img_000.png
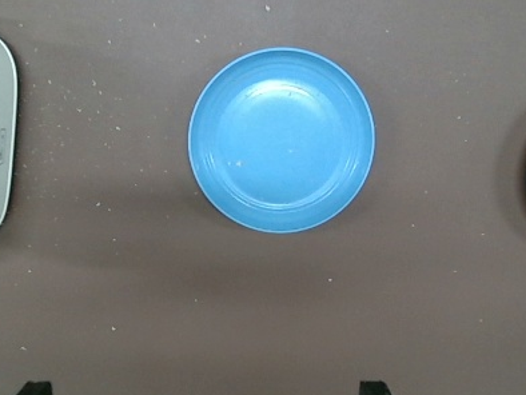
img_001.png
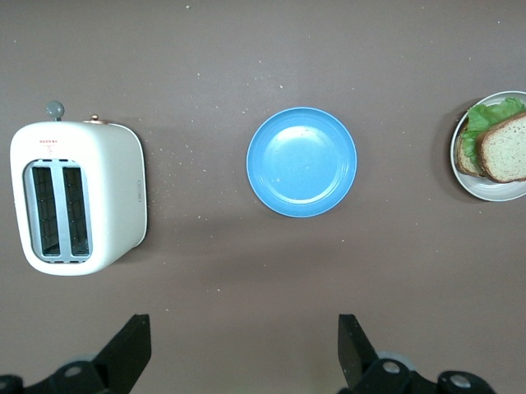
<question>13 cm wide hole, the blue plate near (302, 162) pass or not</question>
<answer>No</answer>
